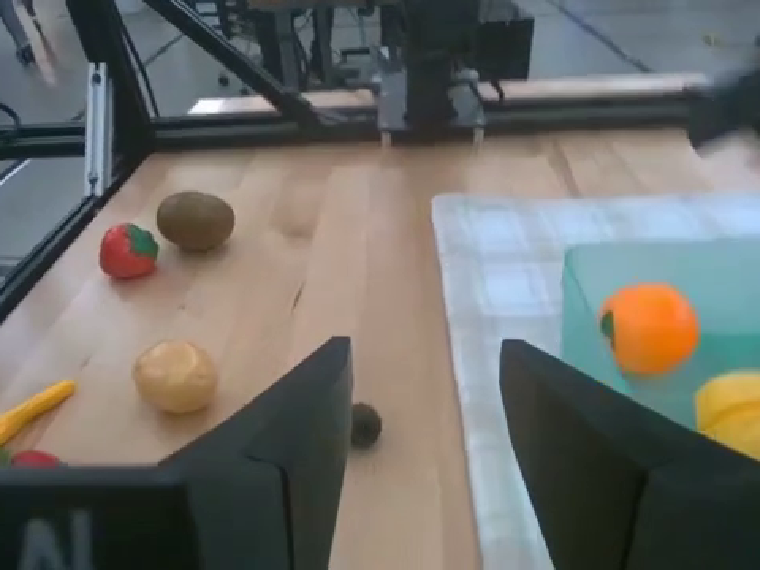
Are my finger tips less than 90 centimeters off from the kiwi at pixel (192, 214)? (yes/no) Yes.
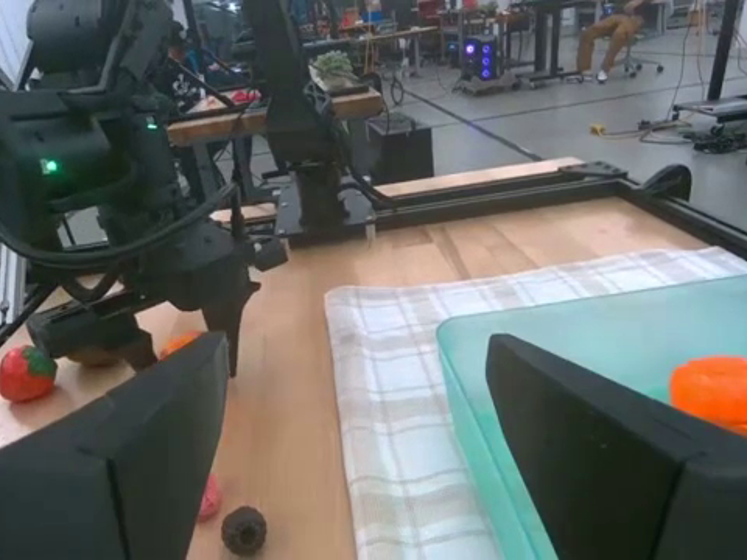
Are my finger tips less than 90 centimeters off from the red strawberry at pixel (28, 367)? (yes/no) Yes.
